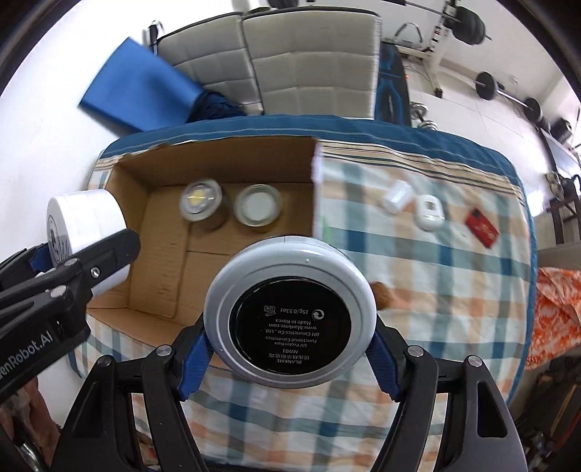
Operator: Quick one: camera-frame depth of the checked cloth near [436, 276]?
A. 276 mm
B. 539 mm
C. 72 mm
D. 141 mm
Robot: A
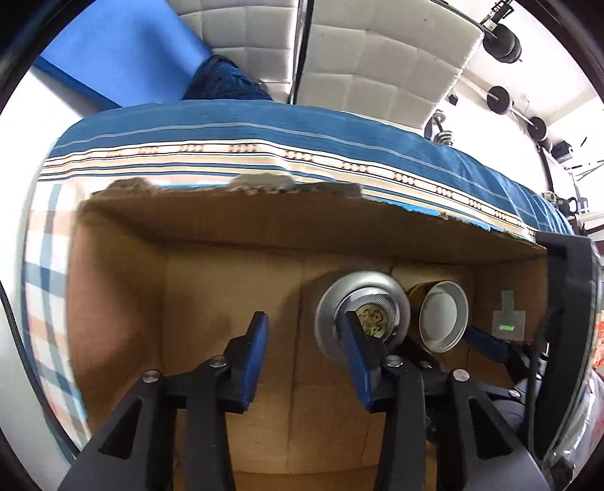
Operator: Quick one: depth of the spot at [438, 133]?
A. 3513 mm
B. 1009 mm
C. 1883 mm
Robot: B
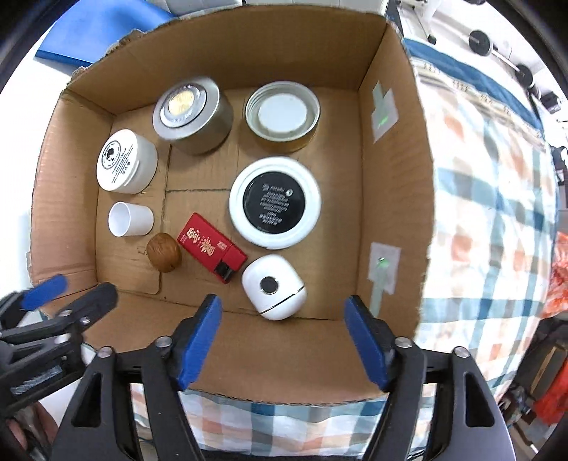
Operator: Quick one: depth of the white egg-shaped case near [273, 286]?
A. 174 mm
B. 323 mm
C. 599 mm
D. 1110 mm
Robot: A
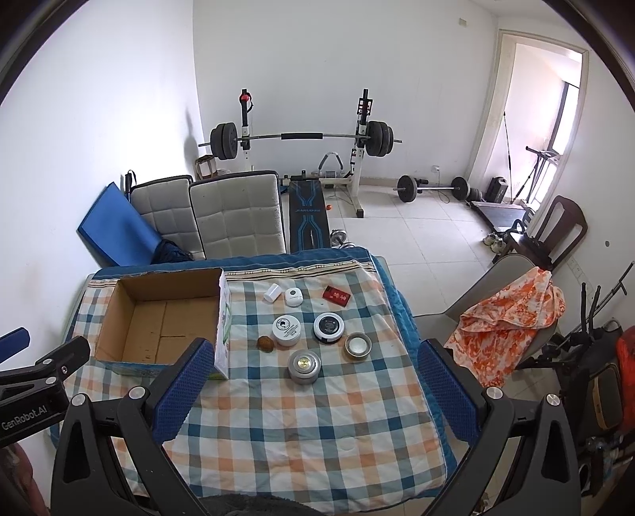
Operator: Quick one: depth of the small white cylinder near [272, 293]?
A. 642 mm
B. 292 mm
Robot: A
